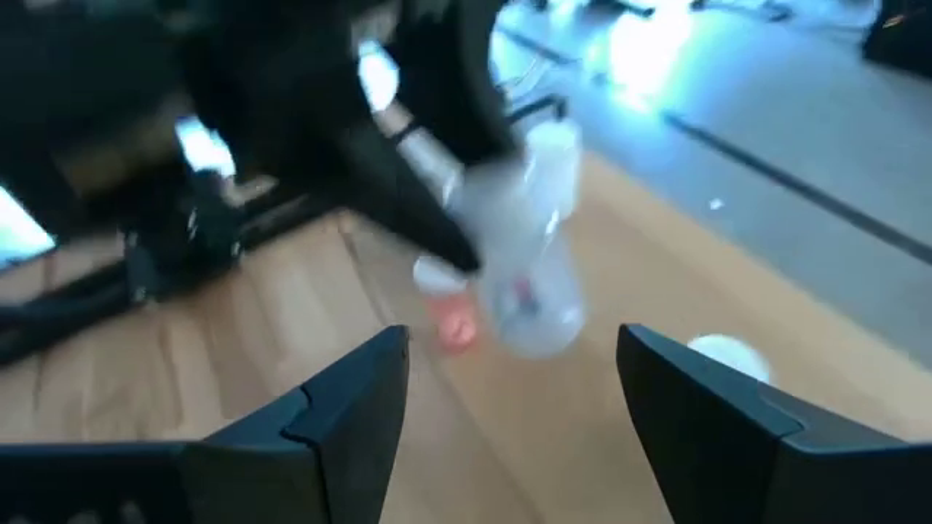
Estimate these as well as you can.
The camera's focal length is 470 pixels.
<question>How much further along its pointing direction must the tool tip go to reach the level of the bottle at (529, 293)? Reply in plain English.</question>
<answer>Approx. 2.0 inches.</answer>
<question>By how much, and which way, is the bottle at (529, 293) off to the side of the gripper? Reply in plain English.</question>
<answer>0.3 inches to the right, more or less.</answer>
